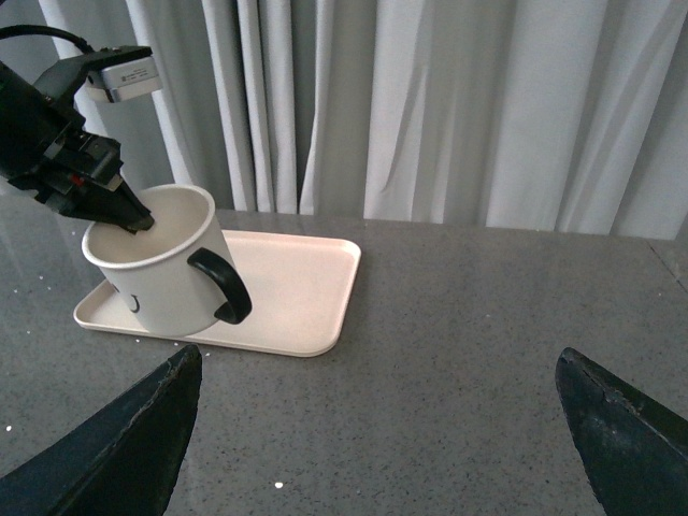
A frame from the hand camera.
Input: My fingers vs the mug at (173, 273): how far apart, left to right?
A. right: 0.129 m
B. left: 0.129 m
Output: B
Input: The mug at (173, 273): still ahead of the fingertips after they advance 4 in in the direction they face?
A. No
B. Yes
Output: B
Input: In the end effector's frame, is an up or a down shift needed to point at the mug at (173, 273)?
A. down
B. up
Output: A
